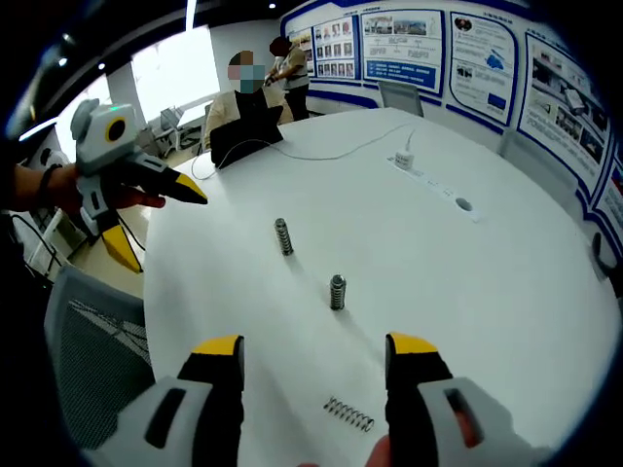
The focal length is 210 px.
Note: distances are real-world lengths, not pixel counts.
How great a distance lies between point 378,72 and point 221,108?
7.079 ft

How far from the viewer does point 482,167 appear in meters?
0.446

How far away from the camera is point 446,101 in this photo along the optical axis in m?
1.367

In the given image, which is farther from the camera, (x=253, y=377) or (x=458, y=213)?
(x=458, y=213)

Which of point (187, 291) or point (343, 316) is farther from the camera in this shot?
point (187, 291)

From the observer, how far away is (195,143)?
5.508 feet

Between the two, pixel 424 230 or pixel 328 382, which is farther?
pixel 424 230

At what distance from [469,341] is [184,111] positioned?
4629 millimetres

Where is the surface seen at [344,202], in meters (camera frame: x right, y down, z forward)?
(0.049, -0.066, 0.346)

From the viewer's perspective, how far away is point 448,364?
0.159 metres

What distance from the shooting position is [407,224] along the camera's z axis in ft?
0.992

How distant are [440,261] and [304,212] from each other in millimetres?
226

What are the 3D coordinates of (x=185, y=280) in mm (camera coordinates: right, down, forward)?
(-194, 59, 257)

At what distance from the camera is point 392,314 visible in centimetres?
21.0

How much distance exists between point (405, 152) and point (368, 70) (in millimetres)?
2563

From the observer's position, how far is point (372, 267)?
25.5cm

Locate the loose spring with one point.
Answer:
[349,415]

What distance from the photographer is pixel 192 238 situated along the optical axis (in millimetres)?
316

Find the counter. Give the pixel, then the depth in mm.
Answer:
[467, 283], 221 mm
